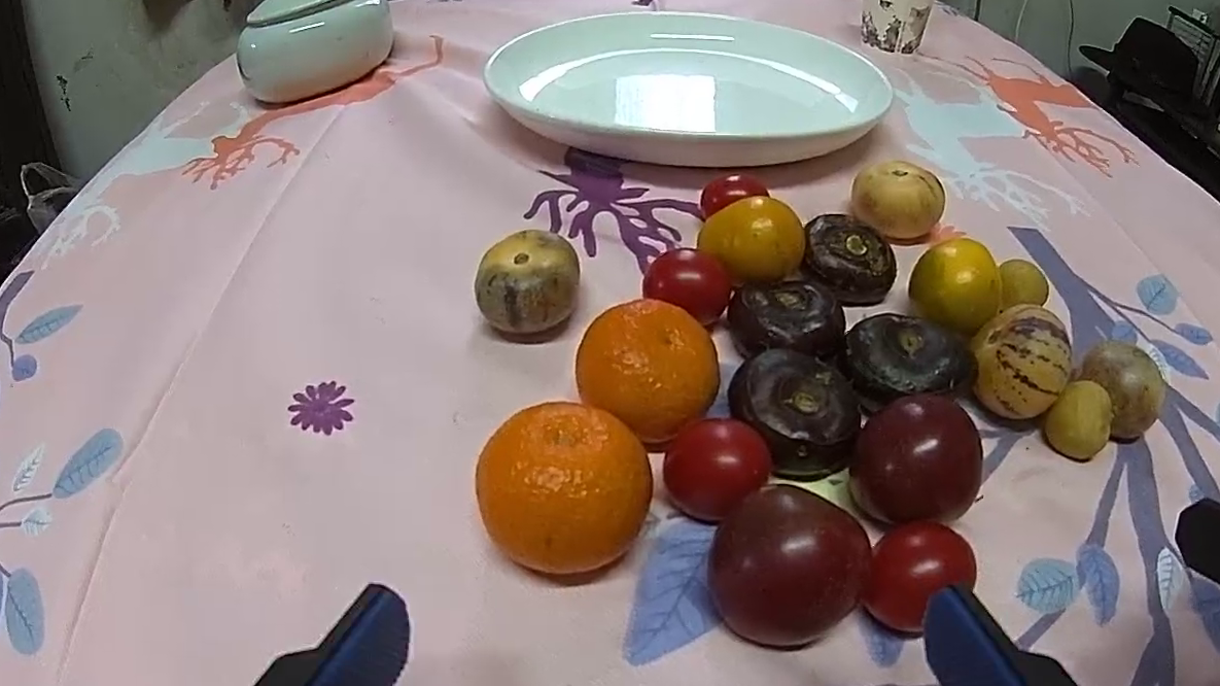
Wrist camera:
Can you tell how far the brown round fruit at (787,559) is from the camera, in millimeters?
139 mm

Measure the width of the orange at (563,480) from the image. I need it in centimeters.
4.5 cm

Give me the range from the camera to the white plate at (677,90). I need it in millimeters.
382 mm

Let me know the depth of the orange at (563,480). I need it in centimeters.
14.9 cm

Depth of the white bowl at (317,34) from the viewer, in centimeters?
36.6 cm

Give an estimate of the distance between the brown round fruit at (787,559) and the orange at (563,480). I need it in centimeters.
5.6 cm

